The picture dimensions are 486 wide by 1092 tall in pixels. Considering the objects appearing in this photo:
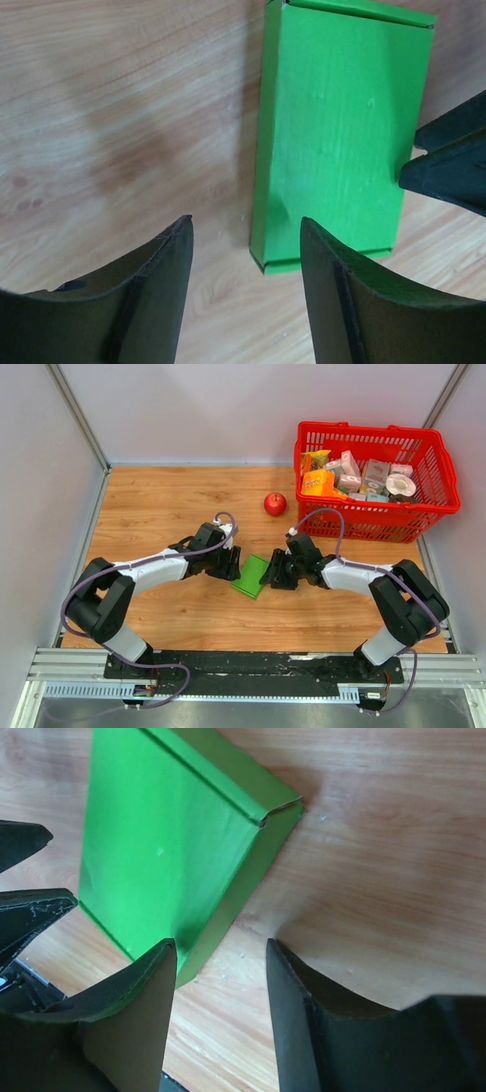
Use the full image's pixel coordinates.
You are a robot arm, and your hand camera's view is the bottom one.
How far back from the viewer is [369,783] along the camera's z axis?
0.100 m

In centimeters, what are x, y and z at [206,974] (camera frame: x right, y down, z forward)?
(-2.2, 3.9, 19.3)

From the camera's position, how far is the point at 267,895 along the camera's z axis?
0.462ft

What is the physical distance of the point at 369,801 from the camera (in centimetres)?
10.2

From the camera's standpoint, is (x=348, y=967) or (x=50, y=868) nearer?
(x=348, y=967)

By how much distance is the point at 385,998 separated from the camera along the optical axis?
13.1 centimetres

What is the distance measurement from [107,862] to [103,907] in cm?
3.1

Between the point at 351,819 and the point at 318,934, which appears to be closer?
the point at 351,819

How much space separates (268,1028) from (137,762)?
0.147 m

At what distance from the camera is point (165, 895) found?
138mm

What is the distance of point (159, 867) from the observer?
0.436 ft

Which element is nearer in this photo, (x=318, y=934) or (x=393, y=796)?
(x=393, y=796)

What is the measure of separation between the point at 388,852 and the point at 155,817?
0.083 metres

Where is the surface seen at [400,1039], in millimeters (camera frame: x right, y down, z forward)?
(20, 17, 43)

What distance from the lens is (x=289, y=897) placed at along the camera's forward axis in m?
0.135

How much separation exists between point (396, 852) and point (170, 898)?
0.086 m

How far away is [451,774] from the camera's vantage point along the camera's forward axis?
0.291 feet
